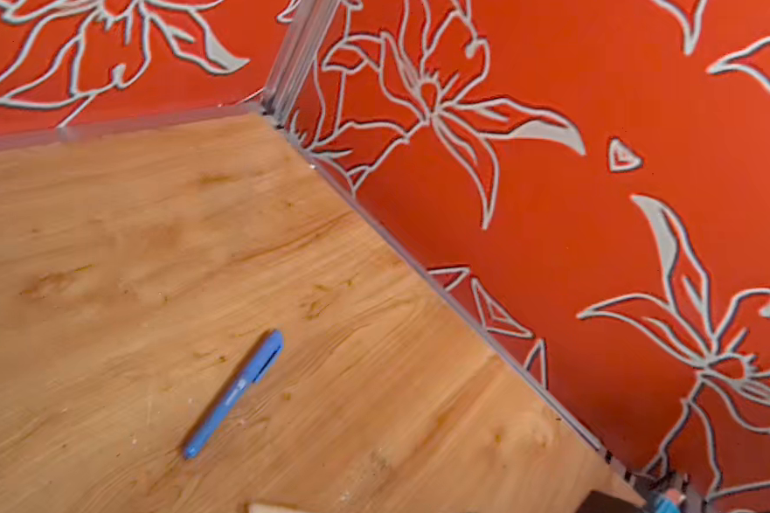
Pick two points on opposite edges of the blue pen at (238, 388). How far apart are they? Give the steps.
Actual size: about 13.1 cm
Opposite edges: (185, 458), (281, 333)
Size in the image = sqrt((281 - 185)^2 + (458 - 333)^2) = 158 px
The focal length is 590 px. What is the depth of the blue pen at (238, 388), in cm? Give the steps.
Depth = focal length * actual size / size in the image = 590 * 13.1 / 158 = 48.9 cm
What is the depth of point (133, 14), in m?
0.61
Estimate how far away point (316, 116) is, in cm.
87.6
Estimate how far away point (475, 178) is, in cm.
78.0
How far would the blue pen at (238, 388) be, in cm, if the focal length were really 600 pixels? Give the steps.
Depth = focal length * actual size / size in the image = 600 * 13.1 / 158 = 49.7 cm
